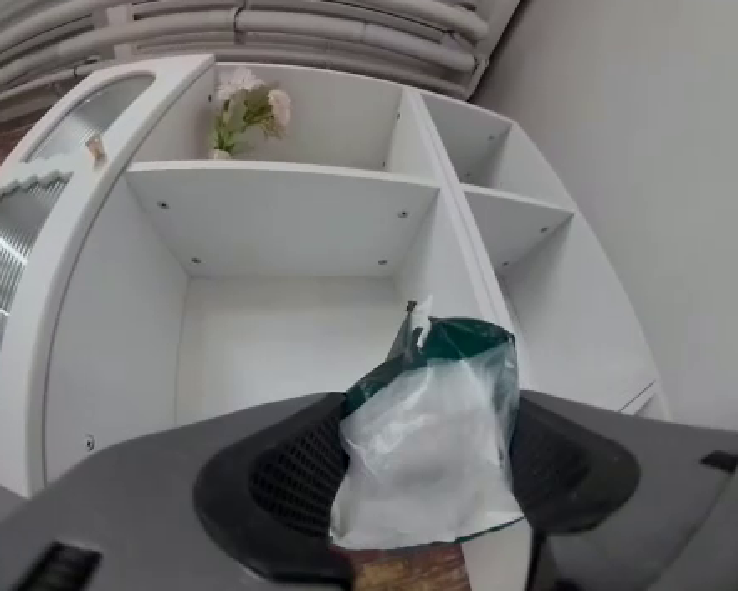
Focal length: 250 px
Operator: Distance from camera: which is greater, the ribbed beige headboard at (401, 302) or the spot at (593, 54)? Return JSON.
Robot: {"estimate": null}
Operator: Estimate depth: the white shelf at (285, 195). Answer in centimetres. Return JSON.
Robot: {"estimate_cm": 29.8}
